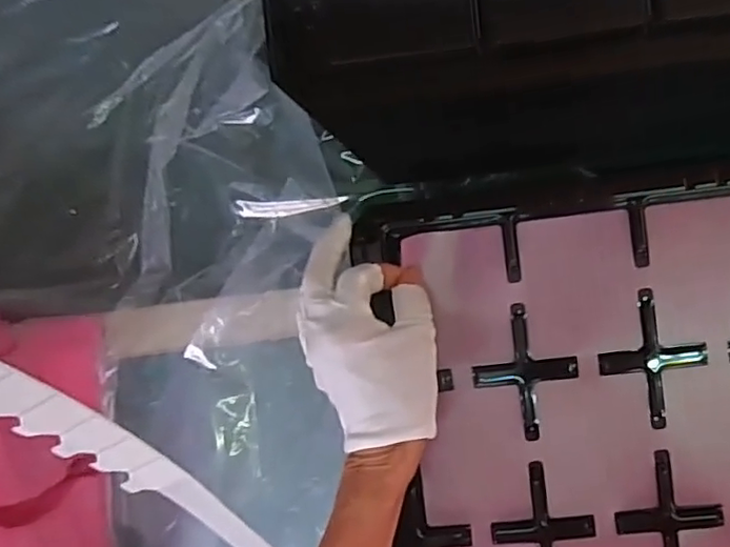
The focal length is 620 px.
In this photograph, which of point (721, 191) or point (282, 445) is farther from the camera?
point (282, 445)

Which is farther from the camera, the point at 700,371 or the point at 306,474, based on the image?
the point at 306,474

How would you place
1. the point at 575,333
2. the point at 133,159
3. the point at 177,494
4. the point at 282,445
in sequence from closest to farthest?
the point at 177,494, the point at 575,333, the point at 282,445, the point at 133,159

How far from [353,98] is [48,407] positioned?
21.3 centimetres

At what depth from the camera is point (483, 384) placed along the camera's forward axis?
389 mm

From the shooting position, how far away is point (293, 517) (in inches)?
20.18

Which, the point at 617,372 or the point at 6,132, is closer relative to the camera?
the point at 617,372

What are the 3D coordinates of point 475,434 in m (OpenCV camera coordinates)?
(0.074, 0.107, 0.392)

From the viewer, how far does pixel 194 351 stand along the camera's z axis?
0.517 m

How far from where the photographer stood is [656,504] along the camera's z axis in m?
0.356

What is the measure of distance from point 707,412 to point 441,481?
0.179m

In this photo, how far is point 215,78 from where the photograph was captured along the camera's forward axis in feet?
1.810

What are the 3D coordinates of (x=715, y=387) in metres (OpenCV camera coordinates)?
(0.221, 0.072, 0.349)

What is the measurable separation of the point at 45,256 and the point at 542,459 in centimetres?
45.1

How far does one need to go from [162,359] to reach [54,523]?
0.143 metres

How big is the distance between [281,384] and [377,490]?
0.666 feet

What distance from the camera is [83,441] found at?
0.306 meters

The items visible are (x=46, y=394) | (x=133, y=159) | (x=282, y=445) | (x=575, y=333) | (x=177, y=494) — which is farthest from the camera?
(x=133, y=159)

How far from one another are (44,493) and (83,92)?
0.328 meters

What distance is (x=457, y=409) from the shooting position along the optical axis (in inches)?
15.57

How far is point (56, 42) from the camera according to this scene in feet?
1.951

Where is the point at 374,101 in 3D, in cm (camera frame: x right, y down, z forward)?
(1.0, -9.6, 36.6)

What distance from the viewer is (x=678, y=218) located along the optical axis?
361mm
